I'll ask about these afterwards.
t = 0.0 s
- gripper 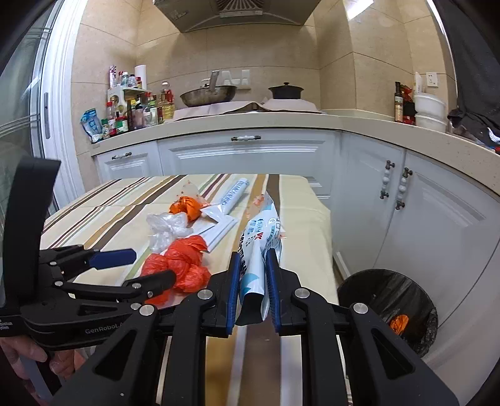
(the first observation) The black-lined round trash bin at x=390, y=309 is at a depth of 342 millimetres.
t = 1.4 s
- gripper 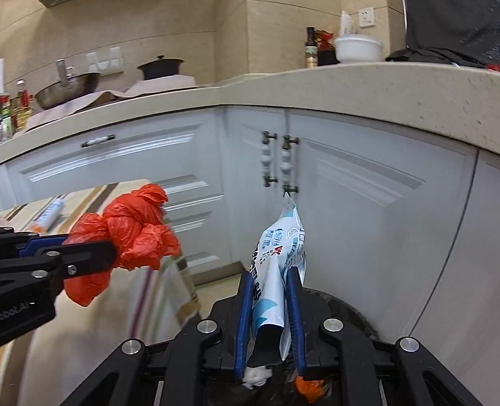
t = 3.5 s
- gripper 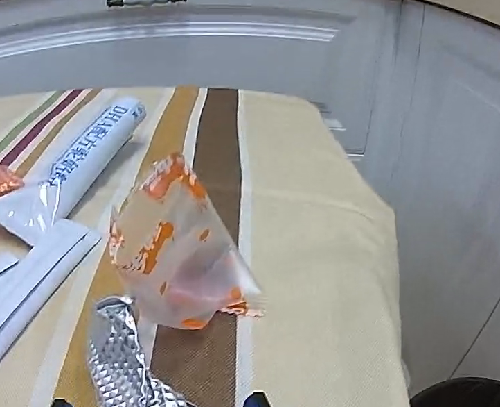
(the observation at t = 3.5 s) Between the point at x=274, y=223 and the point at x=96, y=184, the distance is 106 millimetres.
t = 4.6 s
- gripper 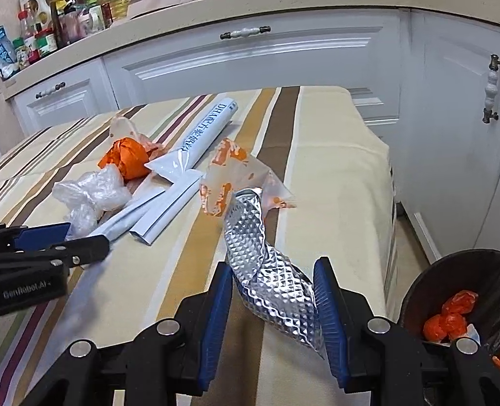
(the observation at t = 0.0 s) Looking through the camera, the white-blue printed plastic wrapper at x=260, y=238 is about 128 millimetres away.
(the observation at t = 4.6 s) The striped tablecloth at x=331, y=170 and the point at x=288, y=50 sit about 538 millimetres from each other.
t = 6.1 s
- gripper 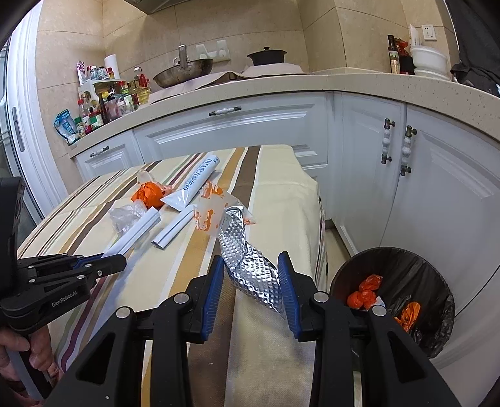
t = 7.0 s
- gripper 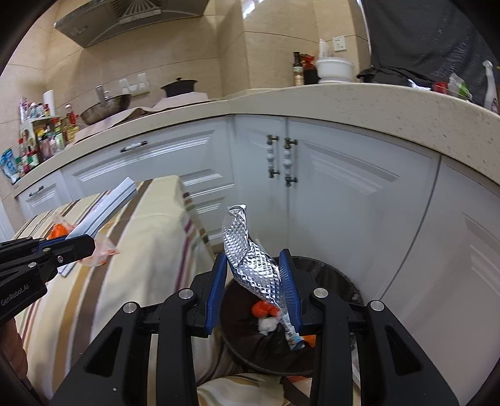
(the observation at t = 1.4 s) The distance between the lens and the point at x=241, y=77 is 851 millimetres.
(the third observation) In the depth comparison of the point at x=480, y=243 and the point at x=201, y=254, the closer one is the point at x=201, y=254.
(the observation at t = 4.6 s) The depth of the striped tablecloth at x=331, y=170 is 239 millimetres.
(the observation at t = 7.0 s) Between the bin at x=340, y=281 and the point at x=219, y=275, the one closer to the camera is the point at x=219, y=275.
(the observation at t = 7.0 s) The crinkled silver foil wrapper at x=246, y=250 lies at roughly 123 millimetres from the camera.
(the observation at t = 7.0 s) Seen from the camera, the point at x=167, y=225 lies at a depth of 273 millimetres.
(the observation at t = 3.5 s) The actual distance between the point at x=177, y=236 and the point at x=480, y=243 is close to 511 millimetres.
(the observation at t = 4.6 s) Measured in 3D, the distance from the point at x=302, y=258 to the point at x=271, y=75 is 627 millimetres.
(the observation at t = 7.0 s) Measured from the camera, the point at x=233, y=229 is 132 millimetres away.
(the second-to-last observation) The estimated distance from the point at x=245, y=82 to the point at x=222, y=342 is 714 millimetres.
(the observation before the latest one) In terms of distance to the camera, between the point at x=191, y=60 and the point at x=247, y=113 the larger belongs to the point at x=191, y=60.
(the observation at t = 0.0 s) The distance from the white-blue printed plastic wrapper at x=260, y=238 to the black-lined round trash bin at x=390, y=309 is 470 millimetres.
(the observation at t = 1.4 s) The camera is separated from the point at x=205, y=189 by 870 millimetres.
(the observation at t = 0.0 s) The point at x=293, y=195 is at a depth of 397 millimetres.
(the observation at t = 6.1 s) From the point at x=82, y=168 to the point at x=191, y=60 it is 861 millimetres.
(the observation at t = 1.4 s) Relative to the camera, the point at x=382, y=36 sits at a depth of 692 millimetres.
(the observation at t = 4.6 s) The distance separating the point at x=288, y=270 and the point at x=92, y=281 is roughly 146 millimetres.
